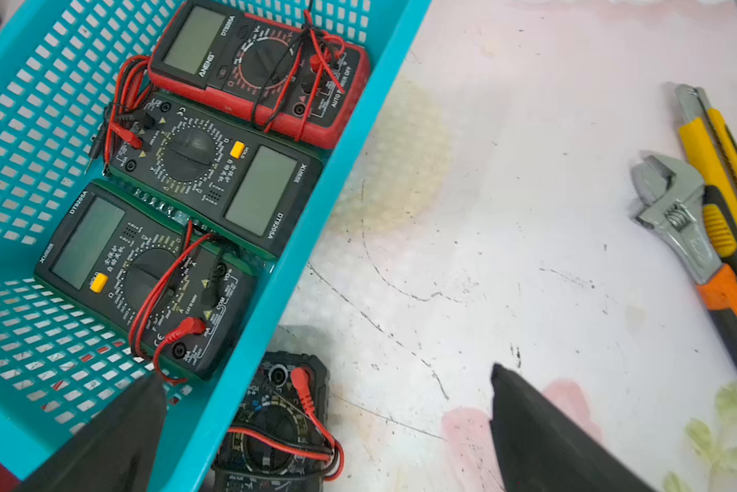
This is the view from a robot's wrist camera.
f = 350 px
**camera frame: the location of the small black multimeter at pixel [275, 427] relative to the yellow utility knife at pixel [733, 192], as left/right, up/down, forward/back distances?
a. left: 12.9 in, up: 5.5 in, back: 1.2 in
b. right: 12.9 in, down: 5.5 in, back: 1.2 in
c. left: 12.9 in, down: 5.5 in, back: 1.2 in
d. right: 12.9 in, up: 5.5 in, back: 1.2 in**
c

**Relative to the turquoise basket at pixel [44, 106], is the gripper on the right or the left in this photo?
a. left
b. right**
b

**Across the image, toward the adjustable wrench at pixel [689, 223], which way does the turquoise basket at pixel [44, 106] need to go? Left or right?
a. right
b. left**
a

**To narrow the gap to the turquoise basket at pixel [44, 106], which vertical direction should the gripper move in the picture?
a. down
b. up**
b

**To land on the adjustable wrench at pixel [689, 223], should the small black multimeter at pixel [275, 427] move up or down on screen?
a. down
b. up**
b

